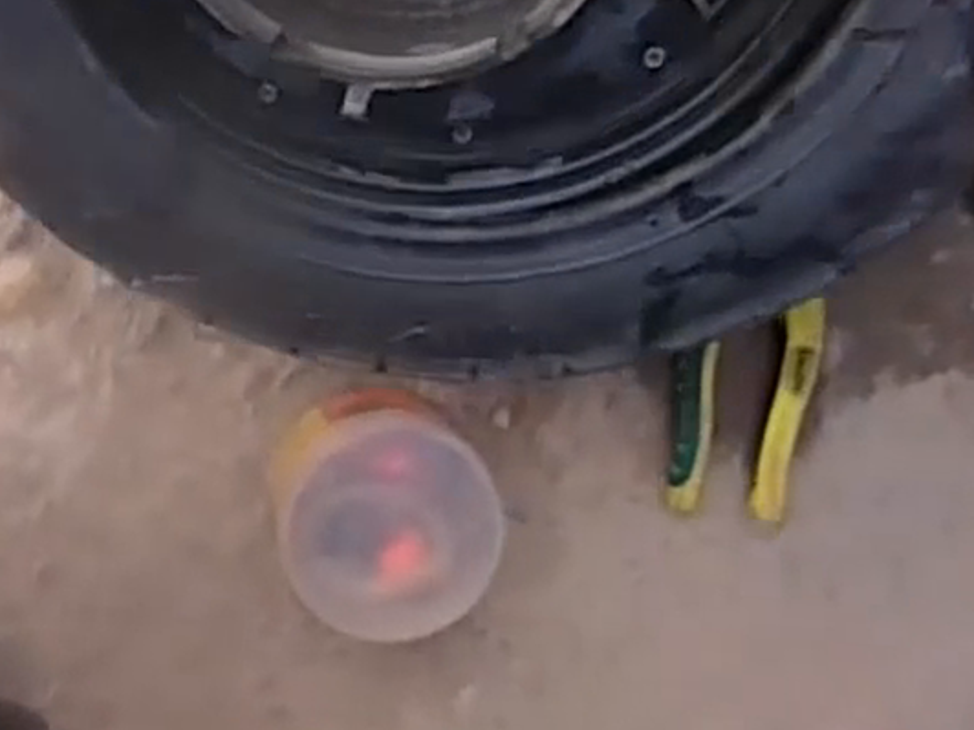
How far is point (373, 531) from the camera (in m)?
0.51
